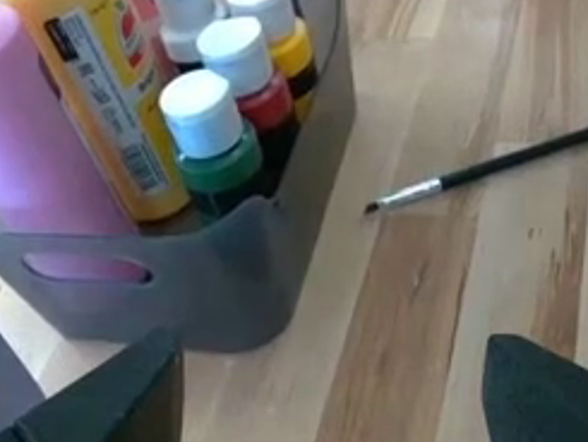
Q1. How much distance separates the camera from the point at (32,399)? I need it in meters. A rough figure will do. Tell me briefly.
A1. Measured from the camera, the point at (32,399) is 0.20 m away.

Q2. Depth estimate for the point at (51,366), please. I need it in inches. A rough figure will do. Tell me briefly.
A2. The point at (51,366) is at a depth of 14 in.

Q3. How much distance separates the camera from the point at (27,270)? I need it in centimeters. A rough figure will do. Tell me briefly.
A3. Relative to the camera, the point at (27,270) sits at a depth of 31 cm.

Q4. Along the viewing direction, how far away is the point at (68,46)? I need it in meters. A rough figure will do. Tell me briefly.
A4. In camera coordinates, the point at (68,46) has a depth of 0.32 m.

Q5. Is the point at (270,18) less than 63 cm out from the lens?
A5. Yes

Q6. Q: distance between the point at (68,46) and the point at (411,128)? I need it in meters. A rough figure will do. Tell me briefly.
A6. Going straight from the point at (68,46) to the point at (411,128) covers 0.18 m.

